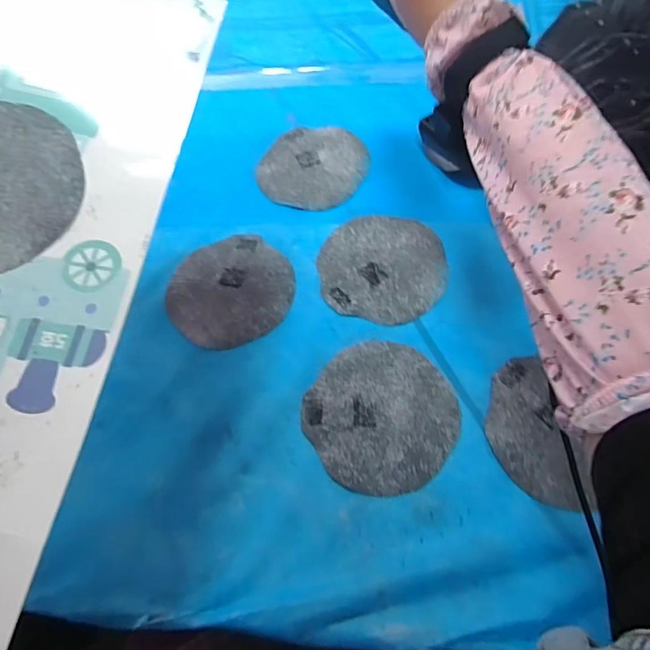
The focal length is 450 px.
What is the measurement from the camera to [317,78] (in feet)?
2.303

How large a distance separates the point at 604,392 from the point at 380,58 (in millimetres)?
661

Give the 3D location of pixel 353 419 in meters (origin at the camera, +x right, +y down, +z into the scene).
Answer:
(0.028, 0.092, 0.445)

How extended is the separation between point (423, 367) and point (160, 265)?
329 mm

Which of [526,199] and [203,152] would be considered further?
[203,152]

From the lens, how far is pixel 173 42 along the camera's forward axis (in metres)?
0.397

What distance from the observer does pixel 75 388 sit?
295 millimetres

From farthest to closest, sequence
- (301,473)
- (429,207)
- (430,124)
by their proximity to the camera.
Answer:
(429,207)
(301,473)
(430,124)

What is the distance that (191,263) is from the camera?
551 mm

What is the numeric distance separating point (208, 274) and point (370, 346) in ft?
0.708

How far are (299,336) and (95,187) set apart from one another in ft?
0.789

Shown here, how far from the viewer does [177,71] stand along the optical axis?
386 millimetres

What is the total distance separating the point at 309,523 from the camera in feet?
1.345

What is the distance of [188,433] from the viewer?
18.00 inches

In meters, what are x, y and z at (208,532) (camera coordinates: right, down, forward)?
(-0.106, 0.190, 0.414)

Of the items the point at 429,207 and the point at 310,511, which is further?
the point at 429,207

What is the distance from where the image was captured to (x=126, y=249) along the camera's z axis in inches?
12.87

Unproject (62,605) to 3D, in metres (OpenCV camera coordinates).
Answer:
(-0.232, 0.248, 0.399)

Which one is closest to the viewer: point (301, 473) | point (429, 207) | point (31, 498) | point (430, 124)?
point (31, 498)

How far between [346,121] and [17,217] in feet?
1.475

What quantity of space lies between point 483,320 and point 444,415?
0.116m

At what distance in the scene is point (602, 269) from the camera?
0.773 feet
